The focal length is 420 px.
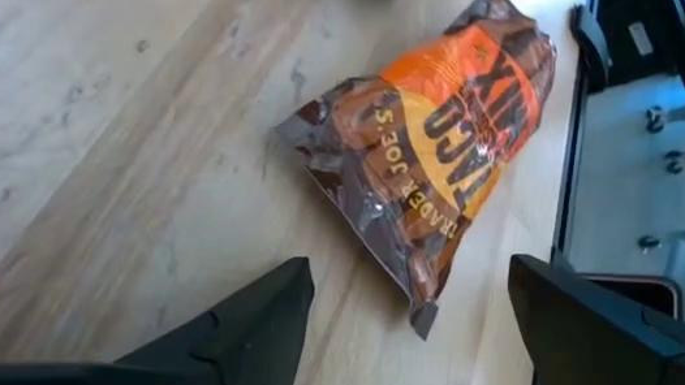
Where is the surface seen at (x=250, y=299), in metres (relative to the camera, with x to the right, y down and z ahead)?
(-0.017, 0.020, 0.079)

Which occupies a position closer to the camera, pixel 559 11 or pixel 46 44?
pixel 46 44

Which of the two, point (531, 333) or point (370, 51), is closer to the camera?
point (531, 333)

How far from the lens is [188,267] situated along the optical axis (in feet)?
0.312

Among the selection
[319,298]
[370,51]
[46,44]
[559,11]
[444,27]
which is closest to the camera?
[46,44]

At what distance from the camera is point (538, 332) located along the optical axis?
0.087 metres

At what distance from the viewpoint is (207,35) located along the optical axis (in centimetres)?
10.6

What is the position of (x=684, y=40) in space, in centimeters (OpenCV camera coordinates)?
(38.9, -17.3, 45.4)

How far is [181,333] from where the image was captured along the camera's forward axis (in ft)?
0.221

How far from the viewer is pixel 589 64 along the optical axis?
0.271 meters

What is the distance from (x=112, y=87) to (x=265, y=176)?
1.52 inches

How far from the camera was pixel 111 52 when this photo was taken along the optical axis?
9.2 cm

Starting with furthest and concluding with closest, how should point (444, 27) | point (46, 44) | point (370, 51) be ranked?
point (444, 27) > point (370, 51) > point (46, 44)

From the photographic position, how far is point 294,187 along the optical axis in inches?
4.53

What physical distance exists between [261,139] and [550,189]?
16.1 cm

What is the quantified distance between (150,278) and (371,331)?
64mm

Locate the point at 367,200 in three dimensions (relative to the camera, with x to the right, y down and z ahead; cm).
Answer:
(0.7, 0.2, 11.0)

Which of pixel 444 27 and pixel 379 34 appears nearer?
pixel 379 34

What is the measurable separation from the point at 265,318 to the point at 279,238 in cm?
3.7

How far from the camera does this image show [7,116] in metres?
0.079

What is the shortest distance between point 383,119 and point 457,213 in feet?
0.128

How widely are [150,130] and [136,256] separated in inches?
1.08

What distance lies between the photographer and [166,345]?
6.4cm
